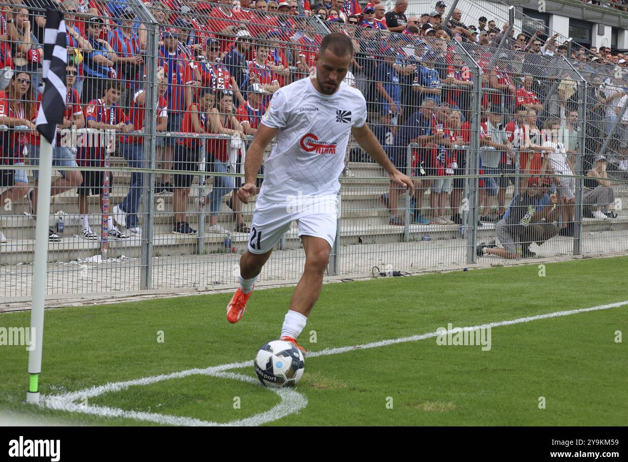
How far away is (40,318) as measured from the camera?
5.13m

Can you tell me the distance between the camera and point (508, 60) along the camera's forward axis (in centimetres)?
1452

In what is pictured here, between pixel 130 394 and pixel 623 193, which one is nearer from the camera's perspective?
pixel 130 394

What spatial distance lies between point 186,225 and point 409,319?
3.42 metres

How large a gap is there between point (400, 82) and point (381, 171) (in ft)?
5.26

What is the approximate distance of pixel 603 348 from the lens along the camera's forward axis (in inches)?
287

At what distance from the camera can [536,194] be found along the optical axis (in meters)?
14.6

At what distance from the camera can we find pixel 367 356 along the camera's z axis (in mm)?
6940

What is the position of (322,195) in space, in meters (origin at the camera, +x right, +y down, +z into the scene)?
(0.07, -0.28, 6.89)

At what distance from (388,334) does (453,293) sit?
8.95 feet

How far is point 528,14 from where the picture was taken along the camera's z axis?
1246 inches

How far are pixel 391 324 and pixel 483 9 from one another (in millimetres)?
18905

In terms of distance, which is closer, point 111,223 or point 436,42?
point 111,223

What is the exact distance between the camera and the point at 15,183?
30.1 ft

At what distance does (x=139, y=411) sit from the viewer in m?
5.21

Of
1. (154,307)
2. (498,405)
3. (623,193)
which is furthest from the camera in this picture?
(623,193)

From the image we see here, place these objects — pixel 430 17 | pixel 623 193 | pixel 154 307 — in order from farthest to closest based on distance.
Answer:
pixel 430 17 → pixel 623 193 → pixel 154 307

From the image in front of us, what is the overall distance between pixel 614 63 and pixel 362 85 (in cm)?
1753

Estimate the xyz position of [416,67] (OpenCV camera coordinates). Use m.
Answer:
(1.51, -2.39, 12.60)

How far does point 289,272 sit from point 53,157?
366 centimetres

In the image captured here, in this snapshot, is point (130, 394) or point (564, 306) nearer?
point (130, 394)

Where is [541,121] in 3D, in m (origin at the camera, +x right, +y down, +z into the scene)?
(3.88, -1.87, 14.64)

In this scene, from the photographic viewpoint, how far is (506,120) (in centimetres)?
1403
